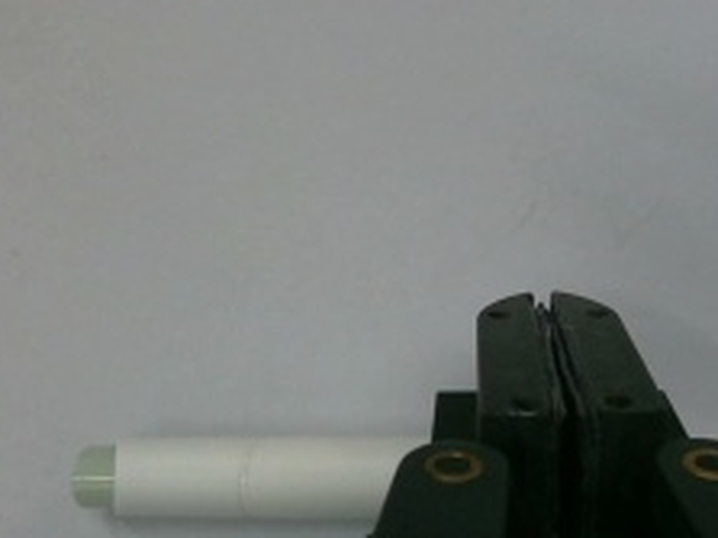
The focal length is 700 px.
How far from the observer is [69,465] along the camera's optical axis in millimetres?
132

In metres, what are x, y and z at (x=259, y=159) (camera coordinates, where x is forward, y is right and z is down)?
(0.158, -0.020, -0.023)

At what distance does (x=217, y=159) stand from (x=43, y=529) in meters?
0.079

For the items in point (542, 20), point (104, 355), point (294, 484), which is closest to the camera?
point (294, 484)

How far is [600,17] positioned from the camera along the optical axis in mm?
160

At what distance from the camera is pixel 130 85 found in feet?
0.581

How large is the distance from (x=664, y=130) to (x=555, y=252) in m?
0.038

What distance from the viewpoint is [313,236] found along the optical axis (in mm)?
146

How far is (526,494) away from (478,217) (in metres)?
0.076

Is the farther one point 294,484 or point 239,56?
point 239,56

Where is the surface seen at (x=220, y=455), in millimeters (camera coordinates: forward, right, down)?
(124, -23, 32)

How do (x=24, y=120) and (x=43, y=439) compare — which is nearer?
(x=43, y=439)

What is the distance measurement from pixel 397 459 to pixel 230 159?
0.265 feet

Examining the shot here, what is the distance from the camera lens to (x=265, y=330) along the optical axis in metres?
0.138

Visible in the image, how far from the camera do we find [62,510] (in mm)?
128

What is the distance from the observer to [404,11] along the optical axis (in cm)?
17.2

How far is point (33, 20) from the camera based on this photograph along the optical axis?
0.194m

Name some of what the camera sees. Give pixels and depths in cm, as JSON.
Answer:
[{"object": "marker", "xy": [249, 478], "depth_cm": 12.2}]
